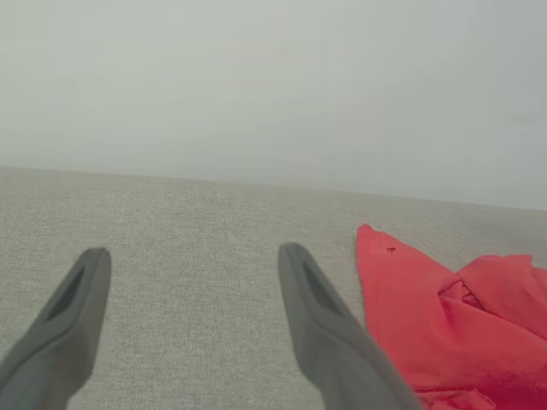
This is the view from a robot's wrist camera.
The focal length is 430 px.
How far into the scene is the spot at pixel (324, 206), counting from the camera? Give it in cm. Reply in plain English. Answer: The depth of the spot at pixel (324, 206) is 45.2 centimeters.
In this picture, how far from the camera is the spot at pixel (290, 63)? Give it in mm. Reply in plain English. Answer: The camera is separated from the spot at pixel (290, 63) by 592 millimeters.
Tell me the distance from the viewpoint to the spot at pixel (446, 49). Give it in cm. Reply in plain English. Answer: The range from the camera to the spot at pixel (446, 49) is 62.1 centimeters.
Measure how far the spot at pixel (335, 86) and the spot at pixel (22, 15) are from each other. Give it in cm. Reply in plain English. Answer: The spot at pixel (335, 86) and the spot at pixel (22, 15) sit about 42.3 centimeters from each other.
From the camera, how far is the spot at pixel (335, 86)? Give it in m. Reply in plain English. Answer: The camera is separated from the spot at pixel (335, 86) by 0.620 meters.
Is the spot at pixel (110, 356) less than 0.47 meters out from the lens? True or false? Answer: true
